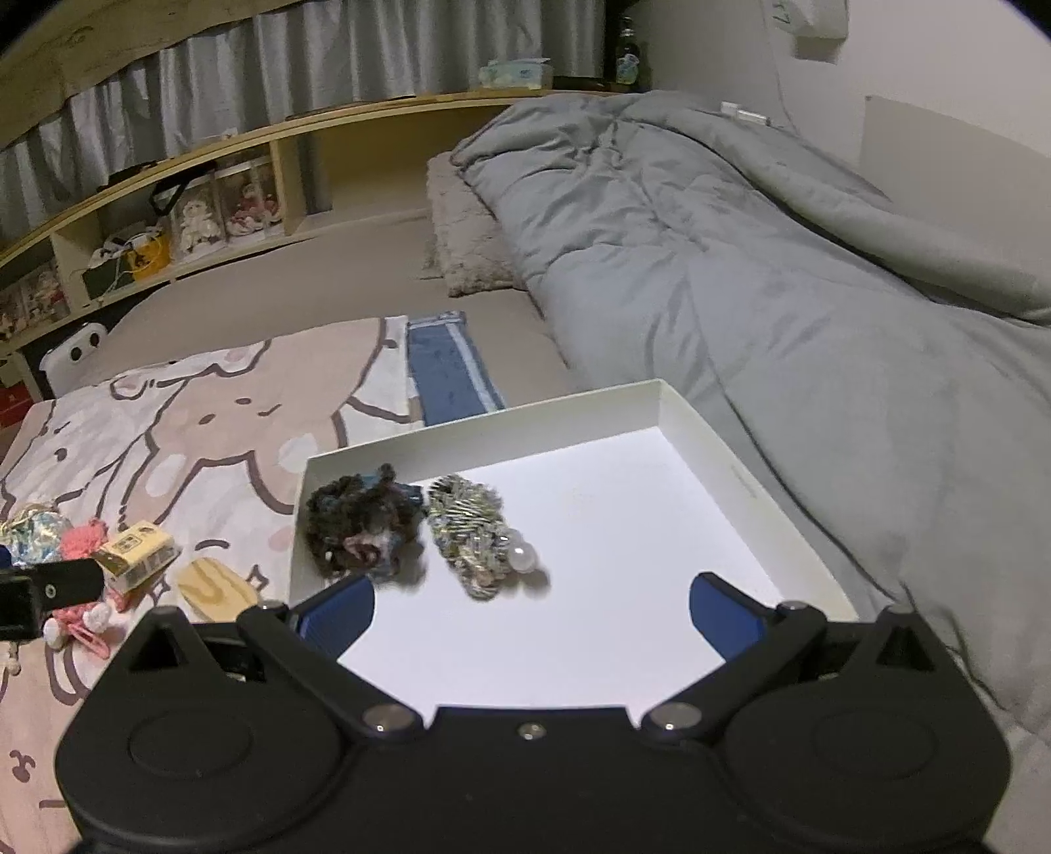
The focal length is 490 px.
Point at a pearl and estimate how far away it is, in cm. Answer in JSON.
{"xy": [479, 535], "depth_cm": 31.9}
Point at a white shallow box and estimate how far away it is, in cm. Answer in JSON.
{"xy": [742, 473], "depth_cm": 32.9}
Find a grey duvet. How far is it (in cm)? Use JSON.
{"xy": [755, 263], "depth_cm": 42.5}
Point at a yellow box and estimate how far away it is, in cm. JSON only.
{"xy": [134, 552], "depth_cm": 30.5}
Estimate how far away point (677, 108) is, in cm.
68.4
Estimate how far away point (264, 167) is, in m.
0.889
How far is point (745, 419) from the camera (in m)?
0.350
